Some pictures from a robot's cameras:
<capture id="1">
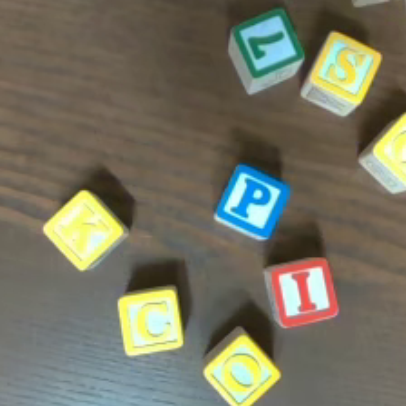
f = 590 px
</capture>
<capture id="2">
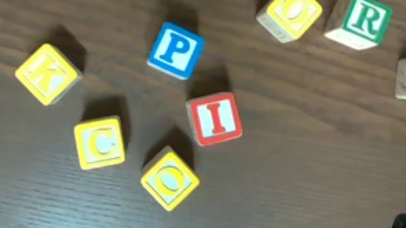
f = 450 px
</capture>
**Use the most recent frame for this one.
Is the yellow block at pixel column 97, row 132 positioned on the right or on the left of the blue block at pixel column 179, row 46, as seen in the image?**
Left.

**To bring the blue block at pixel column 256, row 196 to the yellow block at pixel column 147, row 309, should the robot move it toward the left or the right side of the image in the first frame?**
Left.

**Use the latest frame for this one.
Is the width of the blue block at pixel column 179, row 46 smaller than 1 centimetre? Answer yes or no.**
No.

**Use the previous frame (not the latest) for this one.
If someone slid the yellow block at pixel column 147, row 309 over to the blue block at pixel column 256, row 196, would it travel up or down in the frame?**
Up.

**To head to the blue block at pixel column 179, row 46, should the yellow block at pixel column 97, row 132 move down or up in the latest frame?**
Up.

